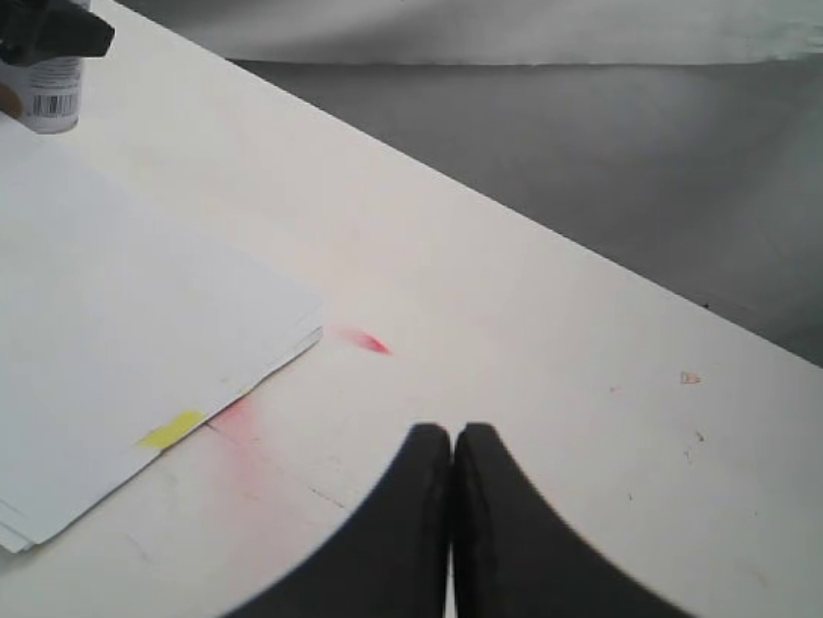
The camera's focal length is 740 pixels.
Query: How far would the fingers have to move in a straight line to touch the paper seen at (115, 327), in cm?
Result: approx. 30.7 cm
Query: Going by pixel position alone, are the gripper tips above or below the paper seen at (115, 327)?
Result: below
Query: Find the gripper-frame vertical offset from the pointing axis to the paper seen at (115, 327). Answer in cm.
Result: down by 6.7 cm
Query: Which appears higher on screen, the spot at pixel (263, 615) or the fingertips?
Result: the fingertips
